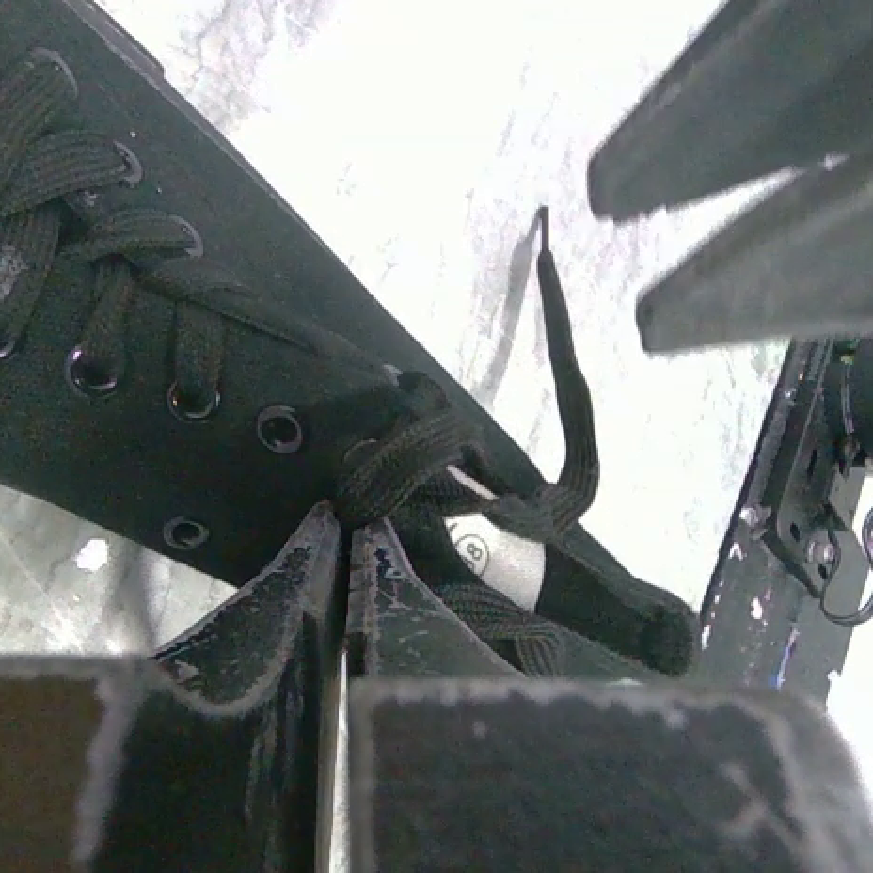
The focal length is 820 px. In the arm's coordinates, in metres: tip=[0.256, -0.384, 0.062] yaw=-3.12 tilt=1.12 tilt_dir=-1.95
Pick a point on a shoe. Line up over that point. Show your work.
Shoe: pixel (61, 328)
Going straight down, the gripper lands at: (213, 514)
Gap right in the image ≈ -0.051 m
Gap up in the image ≈ 0.030 m
Image right, in the arm's axes = (cos(yaw), sin(yaw)) = (cos(-3.12), sin(-3.12)) = (-1.000, -0.022)
Image up, in the arm's axes = (-sin(yaw), cos(yaw)) = (0.022, -1.000)
Move = gap right · image right + gap up · image up = -0.051 · (-1.000, -0.022) + 0.030 · (0.022, -1.000) = (0.052, -0.029) m
Target = tip + move = (0.256, -0.384) + (0.052, -0.029) = (0.308, -0.413) m
Length of the move = √(0.052² + (-0.029)²) = 0.060 m
Already lined up (within 0.02 m)? 0.060 ≥ 0.02, so no
